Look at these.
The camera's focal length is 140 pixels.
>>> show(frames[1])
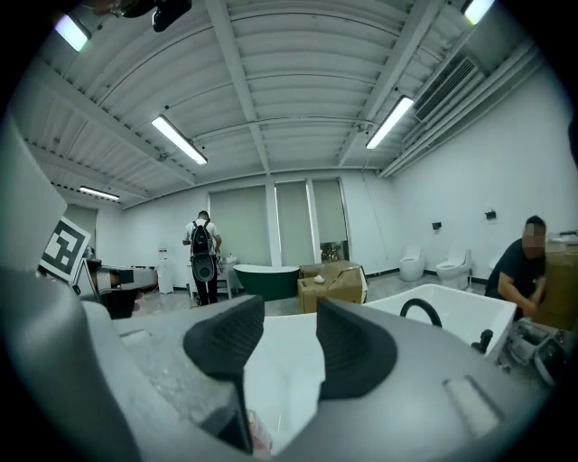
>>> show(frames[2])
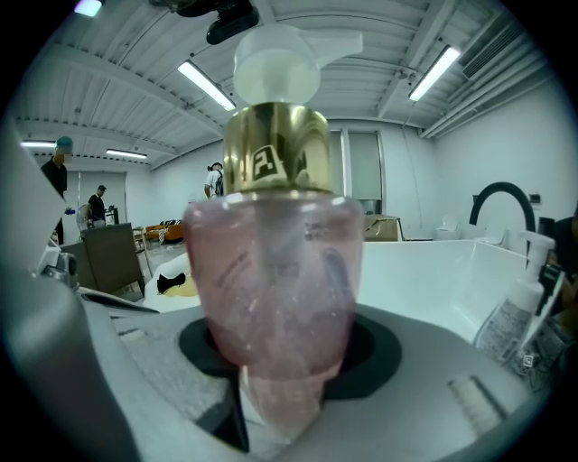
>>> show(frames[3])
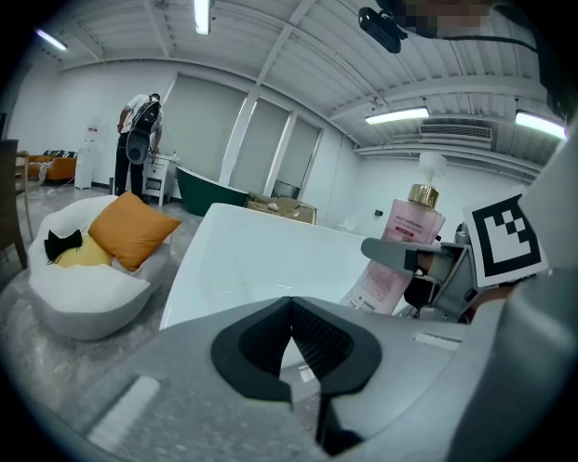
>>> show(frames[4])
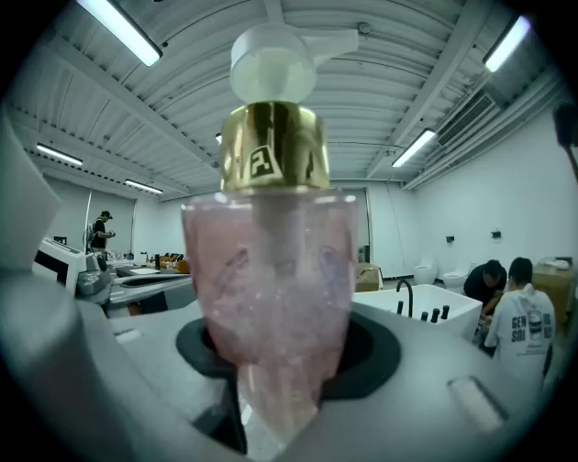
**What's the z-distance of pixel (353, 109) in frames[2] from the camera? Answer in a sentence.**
From the look of it, pixel (353, 109) in frames[2] is 2.26 meters from the camera.

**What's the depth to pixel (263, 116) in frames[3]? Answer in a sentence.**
The distance from the camera to pixel (263, 116) in frames[3] is 2.57 meters.

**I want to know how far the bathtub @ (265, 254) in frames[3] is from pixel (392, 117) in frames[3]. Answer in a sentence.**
The straight-line distance between the bathtub @ (265, 254) in frames[3] and pixel (392, 117) in frames[3] is 2.99 meters.

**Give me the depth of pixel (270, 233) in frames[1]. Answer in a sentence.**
The camera is separated from pixel (270, 233) in frames[1] by 3.35 meters.

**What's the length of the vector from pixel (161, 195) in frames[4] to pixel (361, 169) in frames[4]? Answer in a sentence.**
The estimated distance from pixel (361, 169) in frames[4] to pixel (161, 195) in frames[4] is 7.21 meters.

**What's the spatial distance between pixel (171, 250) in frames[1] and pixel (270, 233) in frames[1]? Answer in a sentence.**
A string stretched from pixel (171, 250) in frames[1] to pixel (270, 233) in frames[1] would measure 2.92 meters.

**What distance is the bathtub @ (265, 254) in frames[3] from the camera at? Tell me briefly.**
The depth of the bathtub @ (265, 254) in frames[3] is 0.82 meters.

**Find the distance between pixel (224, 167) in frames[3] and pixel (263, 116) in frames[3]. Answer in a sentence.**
The real-world distance between pixel (224, 167) in frames[3] and pixel (263, 116) in frames[3] is approximately 1.43 meters.

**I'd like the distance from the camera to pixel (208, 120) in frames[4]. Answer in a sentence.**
Looking through the camera, pixel (208, 120) in frames[4] is about 1.63 meters away.

